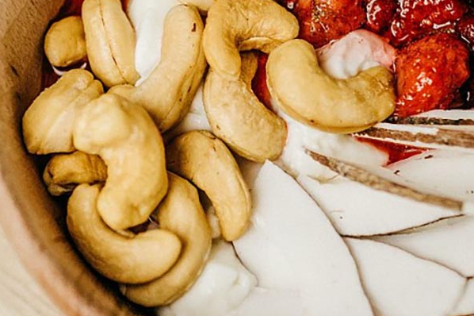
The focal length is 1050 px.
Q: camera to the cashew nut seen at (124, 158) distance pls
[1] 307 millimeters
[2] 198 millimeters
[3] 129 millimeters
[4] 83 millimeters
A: [2] 198 millimeters
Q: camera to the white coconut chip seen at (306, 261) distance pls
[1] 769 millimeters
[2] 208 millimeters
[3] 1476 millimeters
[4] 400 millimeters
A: [2] 208 millimeters
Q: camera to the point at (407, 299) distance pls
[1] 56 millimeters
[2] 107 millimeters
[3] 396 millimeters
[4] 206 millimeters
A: [4] 206 millimeters
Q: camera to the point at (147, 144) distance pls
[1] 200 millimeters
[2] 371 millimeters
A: [1] 200 millimeters
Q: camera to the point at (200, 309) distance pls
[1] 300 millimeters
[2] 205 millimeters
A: [2] 205 millimeters
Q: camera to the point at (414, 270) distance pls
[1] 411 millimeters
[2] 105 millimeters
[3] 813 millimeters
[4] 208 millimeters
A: [4] 208 millimeters
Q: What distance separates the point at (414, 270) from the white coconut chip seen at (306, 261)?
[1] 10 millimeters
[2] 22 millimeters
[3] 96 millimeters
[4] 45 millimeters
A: [2] 22 millimeters
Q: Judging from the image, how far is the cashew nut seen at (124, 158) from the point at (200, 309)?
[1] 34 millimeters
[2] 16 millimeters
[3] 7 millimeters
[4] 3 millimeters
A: [1] 34 millimeters
